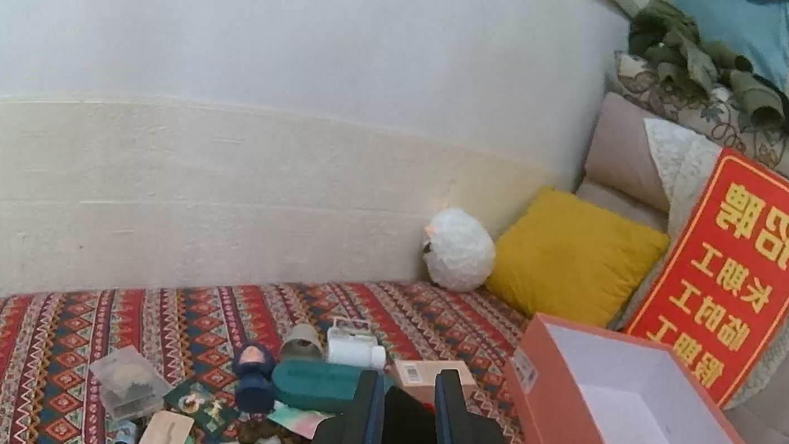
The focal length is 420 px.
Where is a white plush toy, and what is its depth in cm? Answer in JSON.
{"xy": [460, 252], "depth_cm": 86.1}
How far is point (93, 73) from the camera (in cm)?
43.5
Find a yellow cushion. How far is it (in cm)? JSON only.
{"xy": [572, 260], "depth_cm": 87.7}
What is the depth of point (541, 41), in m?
0.84
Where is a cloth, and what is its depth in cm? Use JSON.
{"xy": [684, 156], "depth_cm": 77.2}
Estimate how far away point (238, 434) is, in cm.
40.9
